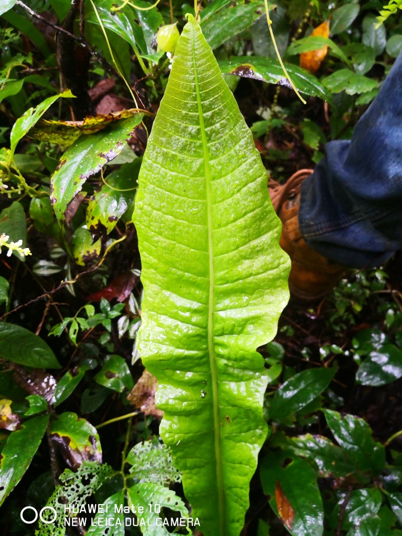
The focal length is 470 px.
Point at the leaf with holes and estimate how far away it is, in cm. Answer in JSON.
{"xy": [88, 161], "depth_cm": 45.7}
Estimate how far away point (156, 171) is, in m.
0.365
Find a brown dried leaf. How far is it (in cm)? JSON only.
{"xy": [76, 127], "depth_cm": 46.6}
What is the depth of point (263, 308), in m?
0.387
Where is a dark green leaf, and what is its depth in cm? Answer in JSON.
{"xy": [274, 74], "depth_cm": 47.6}
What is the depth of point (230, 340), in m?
0.400
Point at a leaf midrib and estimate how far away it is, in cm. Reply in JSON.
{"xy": [210, 301], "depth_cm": 39.3}
